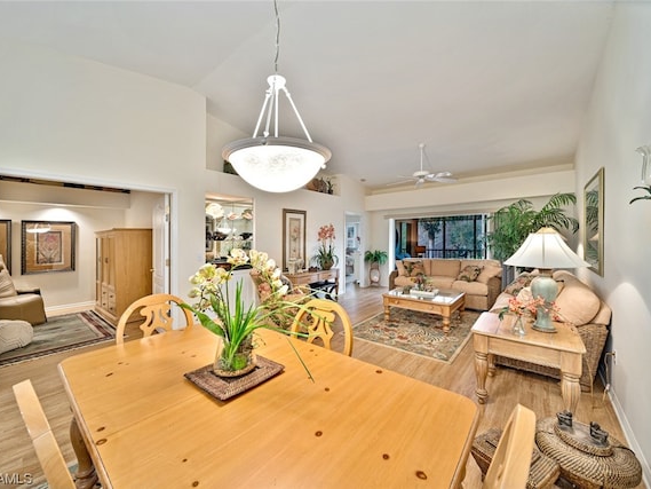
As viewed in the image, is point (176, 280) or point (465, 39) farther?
point (176, 280)

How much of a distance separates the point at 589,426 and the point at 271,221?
4.60 metres

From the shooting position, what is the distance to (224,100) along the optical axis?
4.01 m

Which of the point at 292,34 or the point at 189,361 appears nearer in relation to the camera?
the point at 189,361

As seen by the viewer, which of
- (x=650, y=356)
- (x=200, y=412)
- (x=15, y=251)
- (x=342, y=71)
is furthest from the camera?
(x=15, y=251)

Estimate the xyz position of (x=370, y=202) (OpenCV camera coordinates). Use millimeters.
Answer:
(1211, -1156, 7557)

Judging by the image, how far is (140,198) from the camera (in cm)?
507

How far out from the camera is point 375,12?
2482mm

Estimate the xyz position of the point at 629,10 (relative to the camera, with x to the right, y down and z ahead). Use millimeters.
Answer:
(2221, -1705, 2043)

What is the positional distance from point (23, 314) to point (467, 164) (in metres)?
7.87

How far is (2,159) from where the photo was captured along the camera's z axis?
245 centimetres

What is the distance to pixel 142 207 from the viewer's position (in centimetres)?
497

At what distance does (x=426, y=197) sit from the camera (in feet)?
21.7

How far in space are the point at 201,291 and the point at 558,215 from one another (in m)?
6.21

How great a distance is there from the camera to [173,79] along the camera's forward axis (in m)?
3.47

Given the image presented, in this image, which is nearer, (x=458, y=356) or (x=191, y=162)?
(x=458, y=356)

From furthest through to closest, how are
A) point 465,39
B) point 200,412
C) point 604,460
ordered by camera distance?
point 465,39, point 604,460, point 200,412

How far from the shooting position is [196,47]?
3002mm

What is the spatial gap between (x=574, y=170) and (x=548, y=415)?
4.87 meters

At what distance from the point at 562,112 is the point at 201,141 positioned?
16.6 feet

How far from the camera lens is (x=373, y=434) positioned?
2.87 ft

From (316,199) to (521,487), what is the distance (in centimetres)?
569

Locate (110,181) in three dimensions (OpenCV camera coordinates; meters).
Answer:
(-2.41, -0.70, 3.06)
